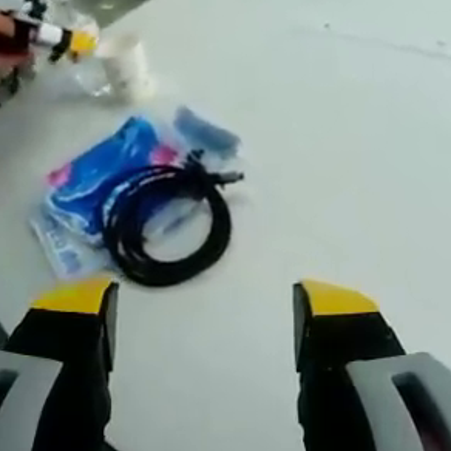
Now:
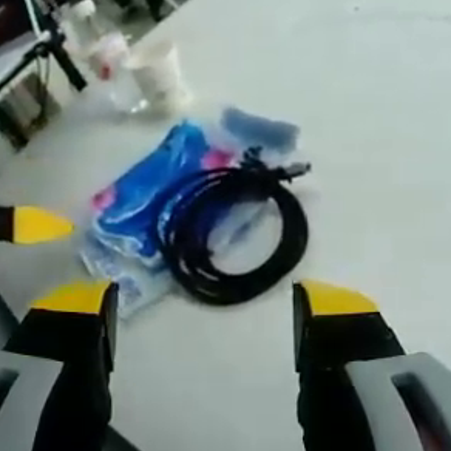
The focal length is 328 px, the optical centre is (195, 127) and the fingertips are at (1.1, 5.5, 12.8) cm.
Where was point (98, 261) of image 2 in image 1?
[48, 233]
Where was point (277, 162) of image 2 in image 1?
[215, 168]
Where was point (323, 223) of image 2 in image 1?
[247, 225]
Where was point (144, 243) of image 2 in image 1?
[90, 222]
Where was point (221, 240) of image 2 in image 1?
[156, 229]
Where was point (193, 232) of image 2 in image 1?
[133, 219]
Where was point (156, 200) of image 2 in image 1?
[105, 184]
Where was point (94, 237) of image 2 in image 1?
[47, 210]
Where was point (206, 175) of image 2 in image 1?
[151, 169]
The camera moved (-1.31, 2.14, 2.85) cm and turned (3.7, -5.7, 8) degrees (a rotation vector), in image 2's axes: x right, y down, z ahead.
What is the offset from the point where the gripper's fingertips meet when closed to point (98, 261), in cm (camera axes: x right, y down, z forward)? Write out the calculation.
In image 1: (48, 233)
Lens distortion: too large to triangulate
Depth by eye ~ 24.9 cm
Right of the camera ~ -8.2 cm
Down from the camera ~ 11.2 cm
Offset = (right, down, depth) - fingertips = (-8.2, 11.2, 24.9) - (1.1, 5.5, 12.8) = (-9.3, 5.7, 12.1) cm
Between the fingers? no
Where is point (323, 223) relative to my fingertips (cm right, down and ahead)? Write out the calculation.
In image 1: (247, 225)
Lens distortion: too large to triangulate
Depth by eye ~ 22.1 cm
Right of the camera ~ 9.4 cm
Down from the camera ~ 7.0 cm
Offset = (right, down, depth) - fingertips = (9.4, 7.0, 22.1) - (1.1, 5.5, 12.8) = (8.3, 1.5, 9.3) cm
Between the fingers? no
